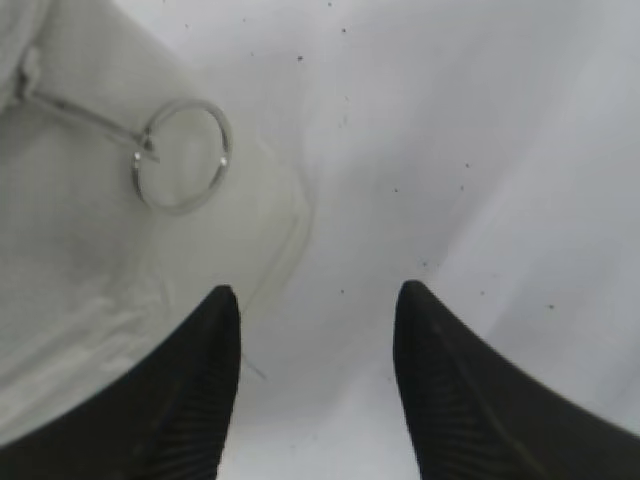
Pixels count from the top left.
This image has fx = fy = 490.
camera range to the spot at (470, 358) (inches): 3.3
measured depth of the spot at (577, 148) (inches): 6.0
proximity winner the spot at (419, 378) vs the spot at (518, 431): spot at (518, 431)
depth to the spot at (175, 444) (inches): 2.9
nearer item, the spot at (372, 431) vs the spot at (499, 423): spot at (499, 423)
